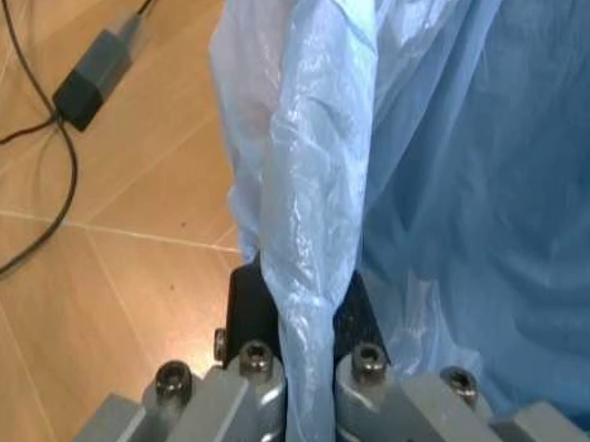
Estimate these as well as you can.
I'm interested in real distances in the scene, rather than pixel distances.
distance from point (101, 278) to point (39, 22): 39 centimeters
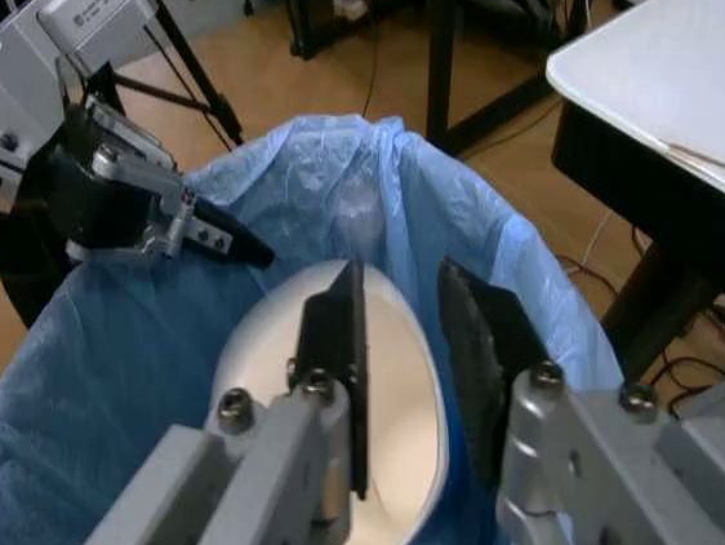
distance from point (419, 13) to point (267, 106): 95 centimeters
